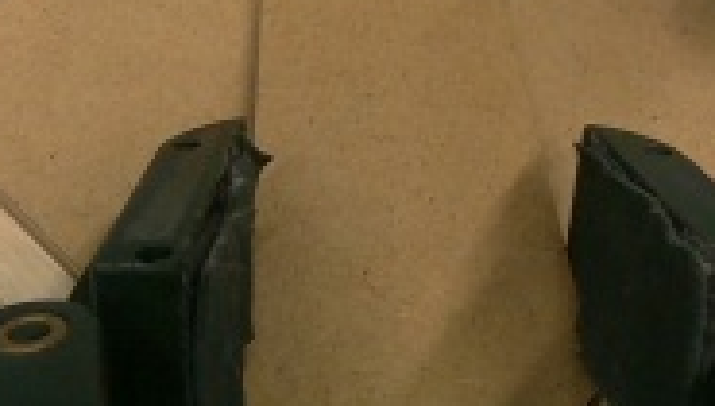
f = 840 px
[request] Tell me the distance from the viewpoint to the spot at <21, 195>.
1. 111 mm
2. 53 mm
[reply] 1
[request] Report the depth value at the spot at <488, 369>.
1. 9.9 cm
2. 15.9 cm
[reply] 1
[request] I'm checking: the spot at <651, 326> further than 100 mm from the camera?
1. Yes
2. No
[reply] 2
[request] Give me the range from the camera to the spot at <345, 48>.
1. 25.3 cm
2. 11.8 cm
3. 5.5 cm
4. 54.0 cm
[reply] 2
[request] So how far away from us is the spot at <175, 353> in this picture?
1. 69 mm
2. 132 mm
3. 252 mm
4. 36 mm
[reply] 1
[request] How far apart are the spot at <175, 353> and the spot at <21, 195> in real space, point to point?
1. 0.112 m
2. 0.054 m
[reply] 2
